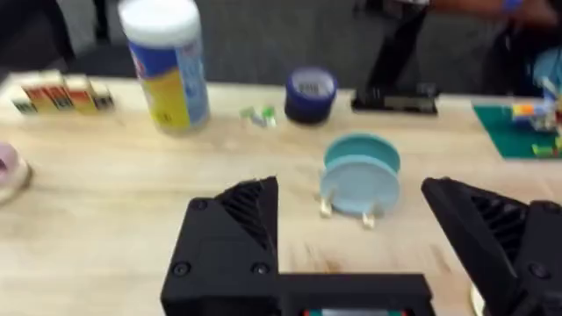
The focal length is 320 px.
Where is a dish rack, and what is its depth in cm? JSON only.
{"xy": [347, 208], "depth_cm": 50.7}
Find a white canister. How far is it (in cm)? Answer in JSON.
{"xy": [165, 60], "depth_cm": 46.3}
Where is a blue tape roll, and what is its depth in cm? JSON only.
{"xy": [309, 94], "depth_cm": 58.4}
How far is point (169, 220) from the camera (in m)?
0.484
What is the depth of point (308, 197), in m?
0.530
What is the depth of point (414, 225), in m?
0.513
